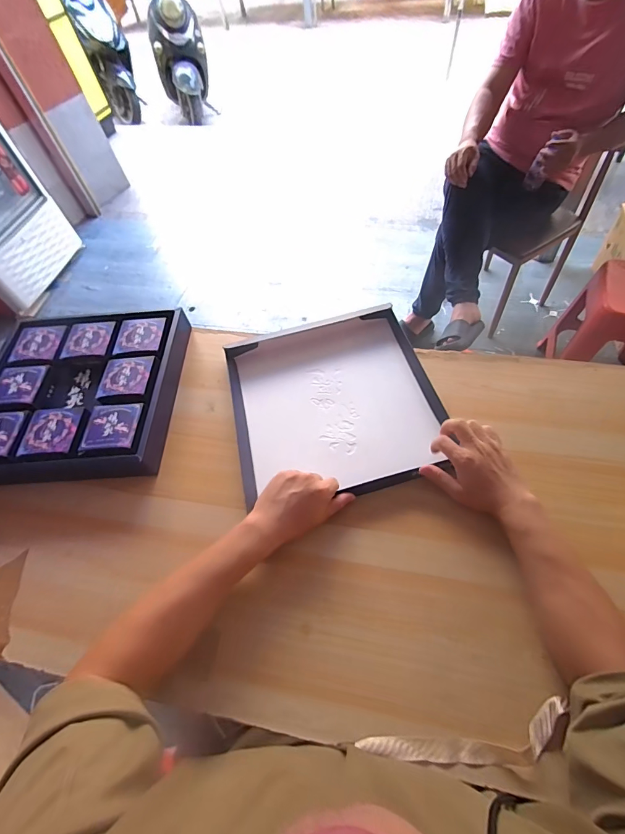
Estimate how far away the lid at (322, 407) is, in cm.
67.2
